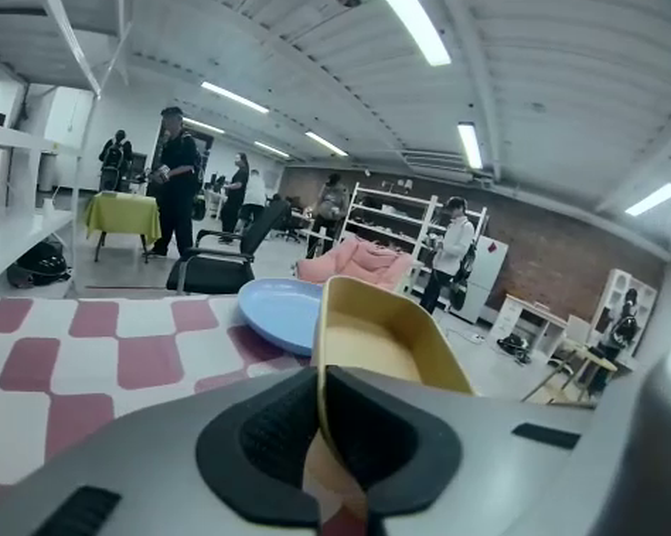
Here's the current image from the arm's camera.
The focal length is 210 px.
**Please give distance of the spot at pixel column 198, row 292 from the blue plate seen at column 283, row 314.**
Approx. 0.90 m

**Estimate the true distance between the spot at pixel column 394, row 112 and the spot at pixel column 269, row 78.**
Approx. 2.04 m

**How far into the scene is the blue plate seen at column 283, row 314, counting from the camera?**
Approx. 0.39 m

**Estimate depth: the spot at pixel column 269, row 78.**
Approx. 2.57 m

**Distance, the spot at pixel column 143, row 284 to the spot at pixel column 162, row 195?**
Approx. 1.02 m

